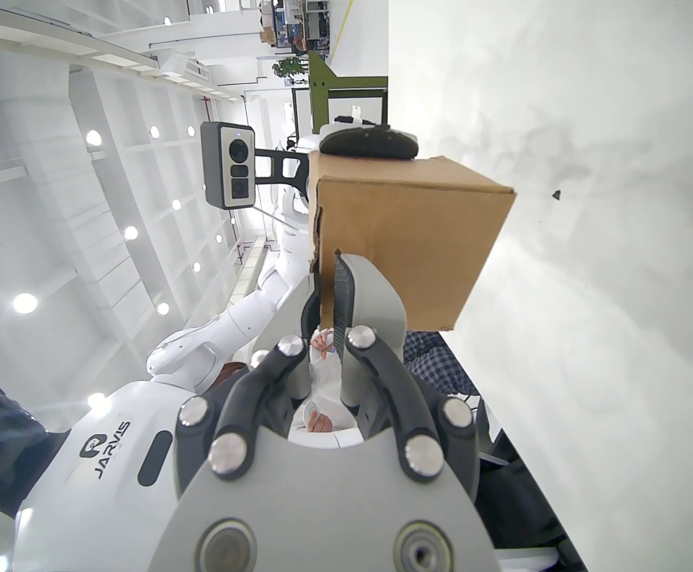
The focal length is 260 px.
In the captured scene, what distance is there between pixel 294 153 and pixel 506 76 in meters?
0.220

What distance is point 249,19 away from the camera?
311.4 centimetres

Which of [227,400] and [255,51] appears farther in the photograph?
[255,51]

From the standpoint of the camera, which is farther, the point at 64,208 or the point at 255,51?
the point at 255,51

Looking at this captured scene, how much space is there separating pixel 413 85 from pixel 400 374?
19.38 inches

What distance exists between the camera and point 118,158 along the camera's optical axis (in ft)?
11.406

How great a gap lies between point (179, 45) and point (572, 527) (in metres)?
5.197

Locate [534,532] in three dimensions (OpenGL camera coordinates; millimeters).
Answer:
(407, -552, -473)

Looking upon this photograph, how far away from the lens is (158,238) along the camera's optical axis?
4.171 metres

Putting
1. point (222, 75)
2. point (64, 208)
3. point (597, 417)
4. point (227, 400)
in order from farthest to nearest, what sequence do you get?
point (222, 75), point (64, 208), point (597, 417), point (227, 400)

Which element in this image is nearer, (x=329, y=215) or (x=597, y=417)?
(x=329, y=215)

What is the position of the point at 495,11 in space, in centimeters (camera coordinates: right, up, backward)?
(14.8, 25.4, -22.3)

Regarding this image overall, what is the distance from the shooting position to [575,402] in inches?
7.87

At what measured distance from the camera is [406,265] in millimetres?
133

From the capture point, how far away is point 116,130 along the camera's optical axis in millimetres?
3401

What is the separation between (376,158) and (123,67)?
5.189m

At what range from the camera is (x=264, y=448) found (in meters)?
0.056

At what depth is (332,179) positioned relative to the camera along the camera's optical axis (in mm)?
108

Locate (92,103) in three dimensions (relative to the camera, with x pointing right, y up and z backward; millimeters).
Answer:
(-3383, 2299, -3119)

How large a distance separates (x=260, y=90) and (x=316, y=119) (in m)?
5.339

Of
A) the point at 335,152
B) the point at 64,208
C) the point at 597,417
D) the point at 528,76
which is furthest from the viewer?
the point at 64,208

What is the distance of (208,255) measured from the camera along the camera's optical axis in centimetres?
558.2

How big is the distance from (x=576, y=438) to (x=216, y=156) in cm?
38.2
